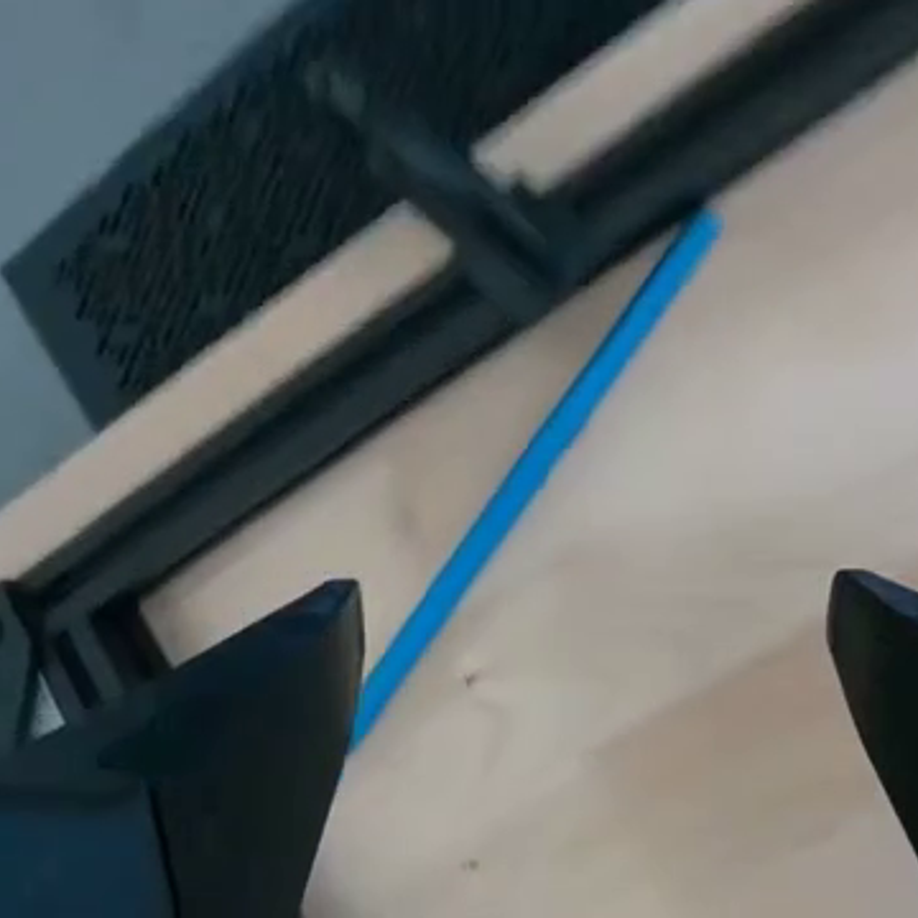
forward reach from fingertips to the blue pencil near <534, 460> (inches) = 3.6
